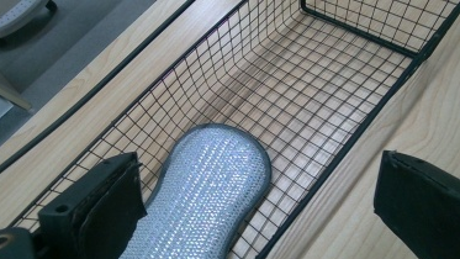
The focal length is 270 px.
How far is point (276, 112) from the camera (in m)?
0.265
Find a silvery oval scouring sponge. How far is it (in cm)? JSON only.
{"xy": [199, 209], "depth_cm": 22.4}
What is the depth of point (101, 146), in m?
0.295
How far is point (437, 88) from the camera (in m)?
0.239
